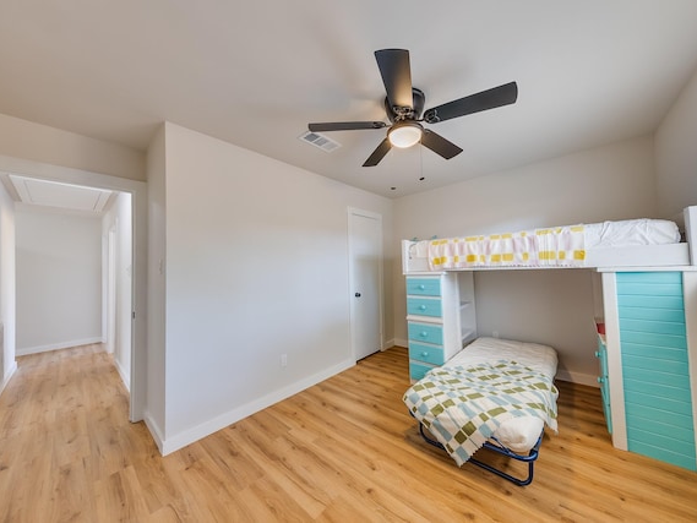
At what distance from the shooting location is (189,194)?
2.18 metres

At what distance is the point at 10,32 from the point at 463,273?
3.74 m

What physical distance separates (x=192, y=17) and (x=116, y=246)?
3876mm

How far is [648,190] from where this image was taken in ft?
7.36

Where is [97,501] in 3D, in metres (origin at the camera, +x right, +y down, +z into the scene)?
(-1.43, 1.38, 1.61)

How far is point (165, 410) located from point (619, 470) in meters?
3.03

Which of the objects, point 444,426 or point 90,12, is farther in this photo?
point 444,426

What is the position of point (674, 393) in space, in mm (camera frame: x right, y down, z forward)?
(2055, 830, 1508)

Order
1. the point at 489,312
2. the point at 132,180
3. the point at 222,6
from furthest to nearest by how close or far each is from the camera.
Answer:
1. the point at 489,312
2. the point at 132,180
3. the point at 222,6

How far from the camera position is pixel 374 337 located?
12.9ft

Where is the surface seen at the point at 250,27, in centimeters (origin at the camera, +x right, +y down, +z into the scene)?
(-46, -113, 130)

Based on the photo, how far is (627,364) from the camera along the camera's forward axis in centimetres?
166

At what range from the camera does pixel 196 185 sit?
7.28 feet

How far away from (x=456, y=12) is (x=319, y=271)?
2480 millimetres

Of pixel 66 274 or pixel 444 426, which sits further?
pixel 66 274

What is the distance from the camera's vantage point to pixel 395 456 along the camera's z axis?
179cm

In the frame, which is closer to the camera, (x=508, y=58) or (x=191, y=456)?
(x=508, y=58)

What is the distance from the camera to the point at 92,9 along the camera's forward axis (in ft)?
4.03

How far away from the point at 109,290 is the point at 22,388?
189 centimetres

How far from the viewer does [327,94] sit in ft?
5.76

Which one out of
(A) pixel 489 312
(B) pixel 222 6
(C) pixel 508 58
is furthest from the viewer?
(A) pixel 489 312

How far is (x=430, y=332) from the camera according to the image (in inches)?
109

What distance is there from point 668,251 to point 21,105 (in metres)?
4.36
